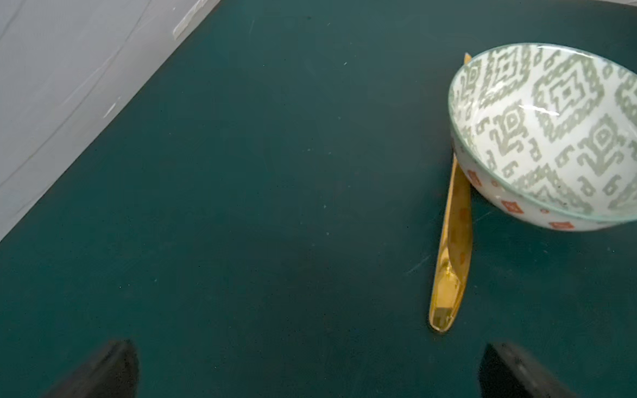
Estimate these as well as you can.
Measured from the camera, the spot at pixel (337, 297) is 20.6 centimeters away.
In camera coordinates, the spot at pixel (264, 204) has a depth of 23.9 centimeters.
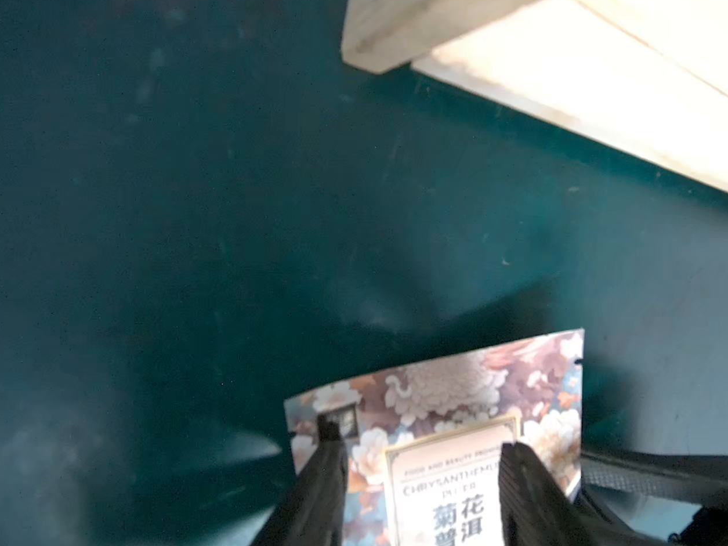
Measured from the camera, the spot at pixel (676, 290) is 13.1 centimeters away.
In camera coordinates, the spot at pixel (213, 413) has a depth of 8.9 centimeters.
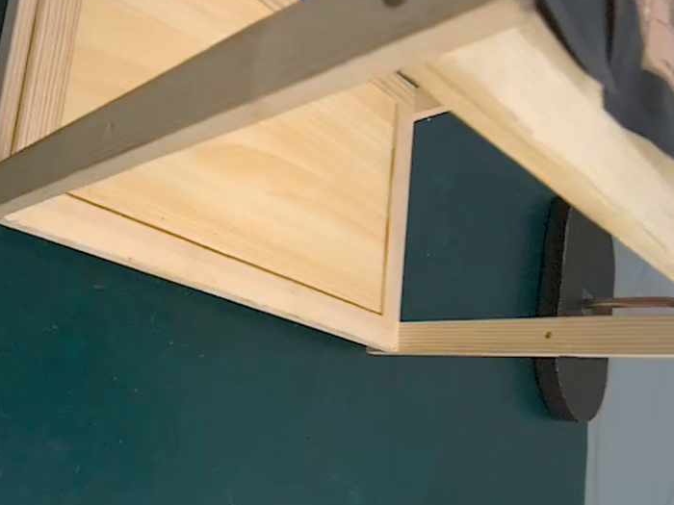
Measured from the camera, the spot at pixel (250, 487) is 36.8 centimeters away.
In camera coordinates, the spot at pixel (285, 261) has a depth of 38.0 centimeters.
